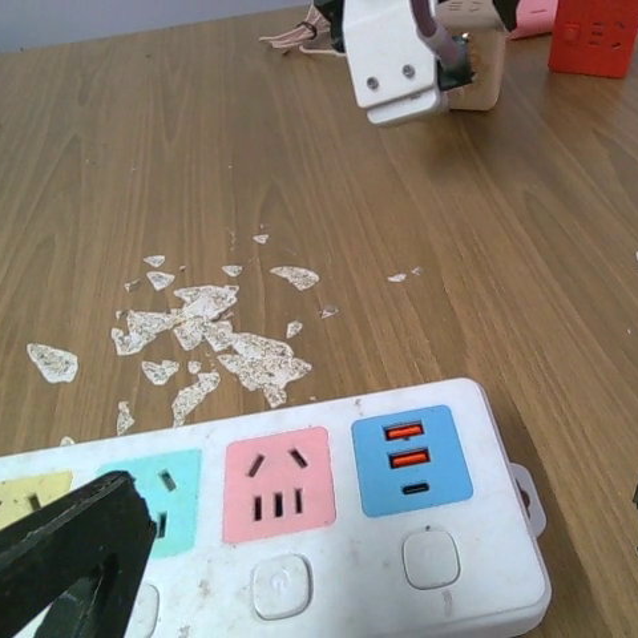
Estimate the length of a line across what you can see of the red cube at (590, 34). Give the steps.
Real span ≈ 5.8 cm
Opposite edges: (553, 31), (635, 39)
Span in pixels = √((635 - 553)² + (39 - 31)²) = 82 px
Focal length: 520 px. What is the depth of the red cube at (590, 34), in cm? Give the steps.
Depth = focal length × real span / span in pixels = 520 × 5.8 / 82 = 36.8 cm
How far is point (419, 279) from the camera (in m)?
0.261
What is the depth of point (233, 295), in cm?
26.2
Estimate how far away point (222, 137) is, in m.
0.368
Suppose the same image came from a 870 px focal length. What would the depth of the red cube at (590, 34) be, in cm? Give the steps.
Depth = focal length × real span / span in pixels = 870 × 5.8 / 82 = 61.5 cm
